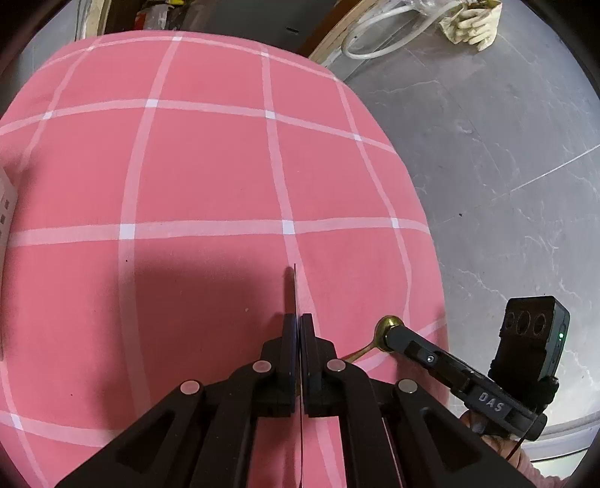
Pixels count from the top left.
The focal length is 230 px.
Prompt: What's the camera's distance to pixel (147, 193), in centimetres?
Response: 11.2 centimetres

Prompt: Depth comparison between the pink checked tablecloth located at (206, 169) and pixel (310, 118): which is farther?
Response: Pixel (310, 118)

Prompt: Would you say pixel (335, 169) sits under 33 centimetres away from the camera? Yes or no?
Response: Yes

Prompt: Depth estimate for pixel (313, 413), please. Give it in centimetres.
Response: 6.6 centimetres

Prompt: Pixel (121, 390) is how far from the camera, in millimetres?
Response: 76 millimetres

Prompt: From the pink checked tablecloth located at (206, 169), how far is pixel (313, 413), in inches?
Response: 5.8 inches

